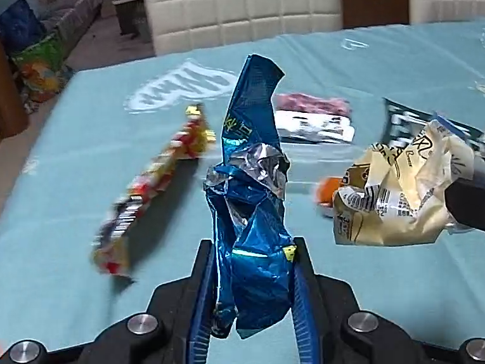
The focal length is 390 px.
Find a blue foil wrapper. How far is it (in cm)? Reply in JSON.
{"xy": [253, 242], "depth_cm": 11.3}
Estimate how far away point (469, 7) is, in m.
0.852
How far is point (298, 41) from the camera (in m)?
0.656
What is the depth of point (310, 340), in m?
0.079
